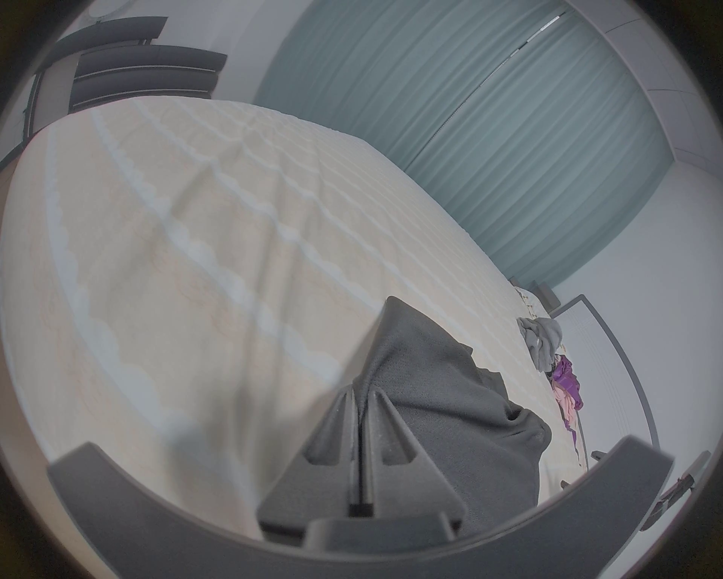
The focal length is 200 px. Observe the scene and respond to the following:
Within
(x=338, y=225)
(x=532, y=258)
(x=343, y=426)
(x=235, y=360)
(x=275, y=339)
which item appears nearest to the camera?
(x=343, y=426)

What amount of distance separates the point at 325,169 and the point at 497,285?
30.72 inches

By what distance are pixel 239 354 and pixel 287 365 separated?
0.026m

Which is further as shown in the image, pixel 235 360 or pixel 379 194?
pixel 379 194

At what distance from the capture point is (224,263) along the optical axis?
0.360 ft

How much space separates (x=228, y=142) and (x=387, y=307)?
0.286m

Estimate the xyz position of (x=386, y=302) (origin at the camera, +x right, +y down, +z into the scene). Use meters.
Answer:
(0.024, 0.012, 0.182)

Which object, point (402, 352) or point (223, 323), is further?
point (402, 352)

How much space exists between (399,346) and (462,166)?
5.198ft

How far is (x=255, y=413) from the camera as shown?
0.249ft

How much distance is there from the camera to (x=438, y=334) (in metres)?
0.166

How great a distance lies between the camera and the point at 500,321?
0.422 meters

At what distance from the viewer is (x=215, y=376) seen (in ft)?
0.245

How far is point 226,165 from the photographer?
160mm

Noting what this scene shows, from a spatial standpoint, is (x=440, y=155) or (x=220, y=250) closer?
(x=220, y=250)

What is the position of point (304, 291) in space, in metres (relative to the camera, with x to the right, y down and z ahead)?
(-0.040, 0.001, 0.138)

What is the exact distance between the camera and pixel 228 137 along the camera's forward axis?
19.4 centimetres

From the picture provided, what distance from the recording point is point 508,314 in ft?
1.771

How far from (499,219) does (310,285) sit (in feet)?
5.589

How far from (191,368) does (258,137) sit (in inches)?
13.53

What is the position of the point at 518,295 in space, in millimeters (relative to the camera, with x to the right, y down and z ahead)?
(1132, 39, 1162)

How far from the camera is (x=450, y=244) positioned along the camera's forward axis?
1.746 feet

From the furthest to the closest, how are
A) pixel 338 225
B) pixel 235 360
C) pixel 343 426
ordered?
pixel 338 225 > pixel 235 360 > pixel 343 426
